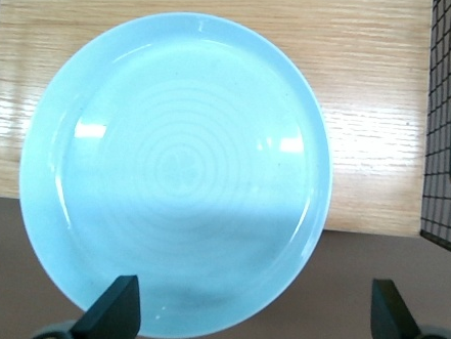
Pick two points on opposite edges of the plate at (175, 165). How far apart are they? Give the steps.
Actual size ≈ 18.4 cm
Opposite edges: (34, 111), (319, 236)
Apparent size = √((319 - 34)² + (236 - 111)²) = 311 px
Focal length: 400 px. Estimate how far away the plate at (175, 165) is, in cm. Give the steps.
Distance = focal length × actual size / apparent size = 400 × 18.4 / 311 = 23.7 cm
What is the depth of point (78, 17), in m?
0.263
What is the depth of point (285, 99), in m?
0.240
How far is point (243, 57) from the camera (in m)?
0.243
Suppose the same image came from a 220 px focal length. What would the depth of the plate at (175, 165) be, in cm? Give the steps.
Distance = focal length × actual size / apparent size = 220 × 18.4 / 311 = 13.0 cm
